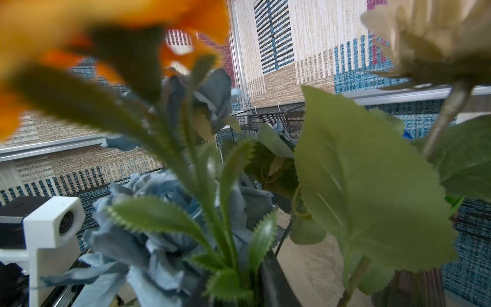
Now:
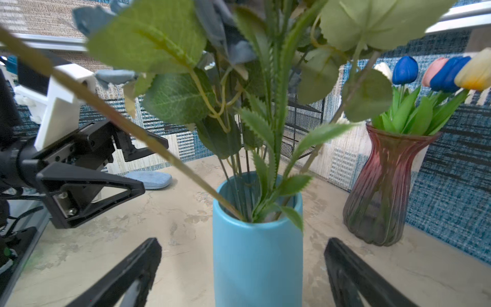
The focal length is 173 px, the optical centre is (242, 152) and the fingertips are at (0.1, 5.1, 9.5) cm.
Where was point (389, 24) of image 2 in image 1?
[374, 241]
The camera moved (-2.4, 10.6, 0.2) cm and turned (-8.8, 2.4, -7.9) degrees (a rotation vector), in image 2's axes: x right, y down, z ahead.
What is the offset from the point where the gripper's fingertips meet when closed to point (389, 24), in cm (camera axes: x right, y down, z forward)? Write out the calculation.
Same point in image 1: (374, 241)
Lens distortion: small
Corrected for the turn = (374, 241) rotated by (8.8, -2.4, 7.9) degrees = (344, 223)
Disparity in y = 223 − 24 = 199 px
Pixels from centre = 223 − 152 = 71 px
Depth = (focal length × move down − pixels from centre × move ahead) / disparity = (173 × 10.6 − 71 × 0.2) / 199 = (1833.8 − 14.2) / 199 = 1819.6 / 199 = 9.1 cm
Right of the camera ≈ 7.8 cm
Down from the camera ≈ -6.3 cm
Offset = (right, down, depth) − fingertips = (7.8, -6.3, 9.1) − (0.1, 5.1, 9.5) = (7.7, -11.4, -0.4) cm
Would the fingertips close on that exact spot? no
